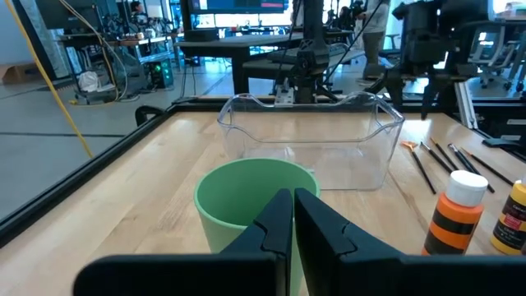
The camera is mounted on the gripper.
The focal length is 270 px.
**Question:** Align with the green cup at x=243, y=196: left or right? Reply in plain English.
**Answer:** left

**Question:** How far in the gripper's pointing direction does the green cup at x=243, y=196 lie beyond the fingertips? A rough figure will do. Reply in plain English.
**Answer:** Approximately 68 millimetres.

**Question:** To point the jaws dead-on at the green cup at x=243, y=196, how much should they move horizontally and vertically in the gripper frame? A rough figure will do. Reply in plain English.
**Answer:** Move 25 millimetres to the left and 38 millimetres down.

